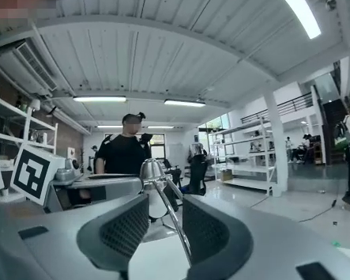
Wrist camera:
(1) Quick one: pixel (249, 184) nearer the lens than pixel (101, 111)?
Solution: yes
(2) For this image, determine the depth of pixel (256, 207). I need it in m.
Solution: 1.96
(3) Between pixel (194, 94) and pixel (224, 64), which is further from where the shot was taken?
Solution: pixel (194, 94)
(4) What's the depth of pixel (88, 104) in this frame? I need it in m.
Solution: 3.12
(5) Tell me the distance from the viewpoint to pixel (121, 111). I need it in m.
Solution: 4.00
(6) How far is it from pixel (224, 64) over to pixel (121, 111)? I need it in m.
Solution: 3.57
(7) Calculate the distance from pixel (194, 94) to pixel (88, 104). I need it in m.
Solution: 3.33
